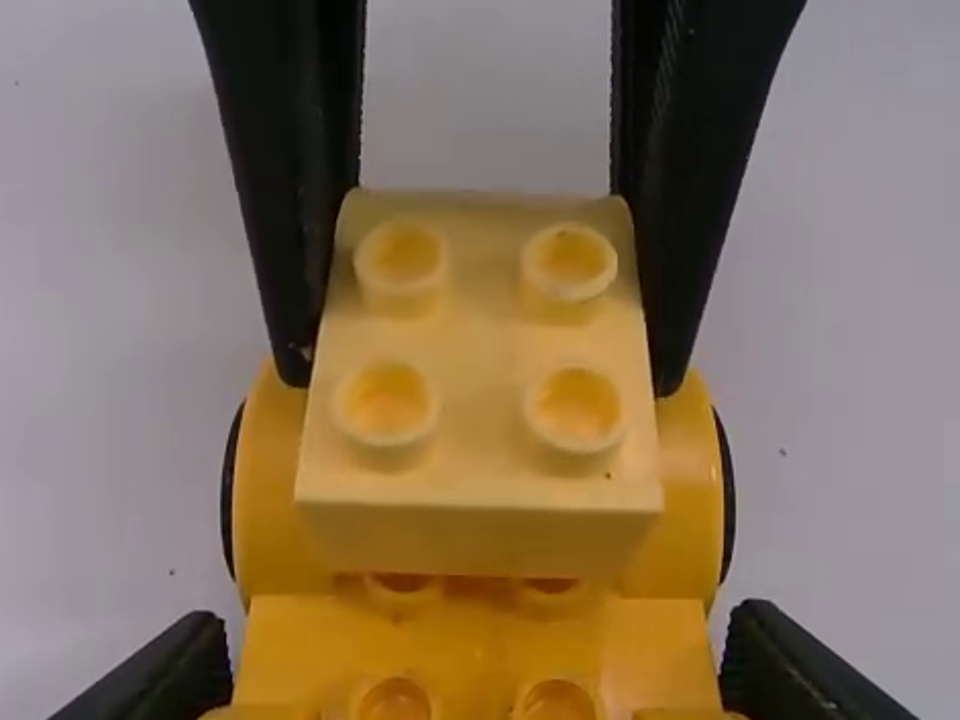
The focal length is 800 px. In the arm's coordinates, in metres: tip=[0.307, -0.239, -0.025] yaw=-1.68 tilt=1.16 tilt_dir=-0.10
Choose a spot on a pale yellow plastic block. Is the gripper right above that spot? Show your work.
Pale yellow plastic block: pixel (480, 345)
Where the gripper would land: (476, 651)
Offset right in the image ≈ 0.002 m
Offset up in the image ≈ 0.018 m
Image right, in the arm's axes = (cos(yaw), sin(yaw)) = (cos(-1.68), sin(-1.68)) = (-0.109, -0.994)
Image up, in the arm's axes = (-sin(yaw), cos(yaw)) = (0.994, -0.109)
Move = offset right × image right + offset up × image up = 0.002 × (-0.109, -0.994) + 0.018 × (0.994, -0.109) = (0.018, -0.004) m
New position = tip + move = (0.307, -0.239) + (0.018, -0.004) = (0.325, -0.243) m
Length of the move = √(0.018² + (-0.004)²) = 0.018 m
Lined up (within 0.02 m)? 0.018 < 0.02, so yes
